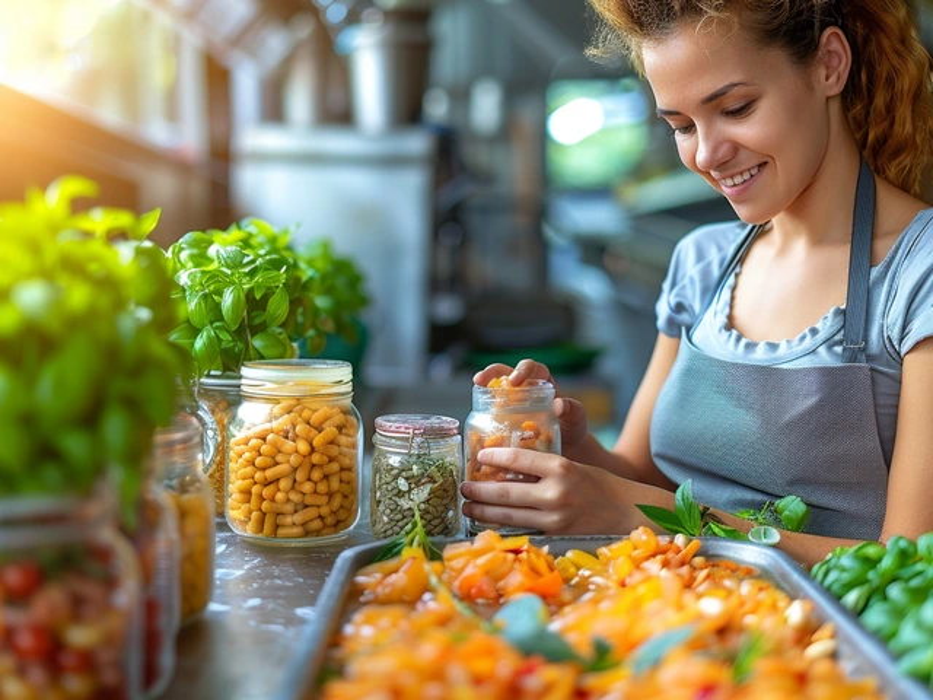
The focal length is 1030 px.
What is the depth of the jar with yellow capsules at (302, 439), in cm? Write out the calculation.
Endpoints: (293, 358), (293, 542)
Actual span ~ 20.7 cm
Span in the image = 542 - 358 = 184 px
Depth = focal length * actual span / span in the image = 1030 * 20.7 / 184 = 115.9 cm
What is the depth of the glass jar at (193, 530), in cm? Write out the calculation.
Endpoints: (174, 416), (206, 607)
Actual span ~ 17.0 cm
Span in the image = sqrt((206 - 174)**2 + (607 - 416)**2) = 194 px
Depth = focal length * actual span / span in the image = 1030 * 17.0 / 194 = 90.3 cm
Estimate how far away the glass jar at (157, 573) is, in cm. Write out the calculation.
Endpoints: (151, 476), (164, 691)
Actual span ~ 15.5 cm
Span in the image = sqrt((164 - 151)**2 + (691 - 476)**2) = 215 px
Depth = focal length * actual span / span in the image = 1030 * 15.5 / 215 = 74.3 cm
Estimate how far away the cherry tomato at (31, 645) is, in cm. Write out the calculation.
Endpoints: (11, 642), (56, 642)
Actual span ~ 2.6 cm
Span in the image = 56 - 11 = 45 px
Depth = focal length * actual span / span in the image = 1030 * 2.6 / 45 = 59.5 cm
